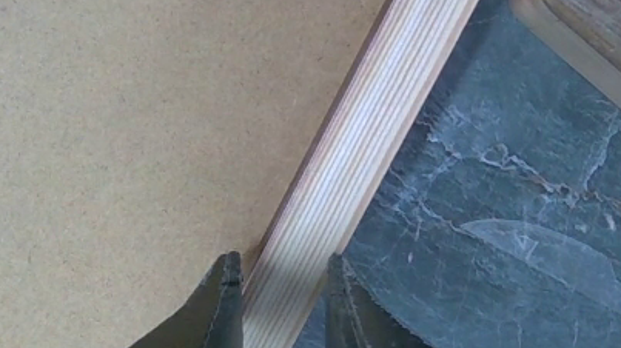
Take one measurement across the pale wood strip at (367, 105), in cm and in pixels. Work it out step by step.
Real size: about 1.7 cm
Endpoints: (343, 92), (408, 127)
Size in pixels = sqrt((408 - 343)^2 + (127 - 92)^2) = 74 px
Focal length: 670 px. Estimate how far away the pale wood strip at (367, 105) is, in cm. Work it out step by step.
Depth = focal length * real size / size in pixels = 670 * 1.7 / 74 = 15.4 cm
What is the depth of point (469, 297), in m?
0.170
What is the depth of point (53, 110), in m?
0.155
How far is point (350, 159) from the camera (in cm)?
15.4
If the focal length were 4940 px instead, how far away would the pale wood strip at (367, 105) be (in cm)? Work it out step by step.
Depth = focal length * real size / size in pixels = 4940 * 1.7 / 74 = 113.5 cm
